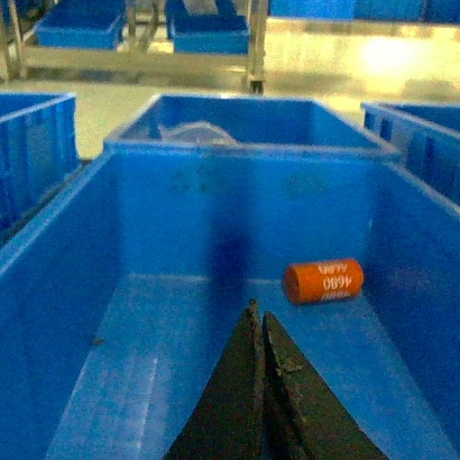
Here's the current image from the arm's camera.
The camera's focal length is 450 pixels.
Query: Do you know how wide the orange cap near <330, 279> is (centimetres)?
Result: about 4.2 cm
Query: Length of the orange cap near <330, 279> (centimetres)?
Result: about 8.9 cm
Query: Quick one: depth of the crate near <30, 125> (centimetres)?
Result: about 73.4 cm
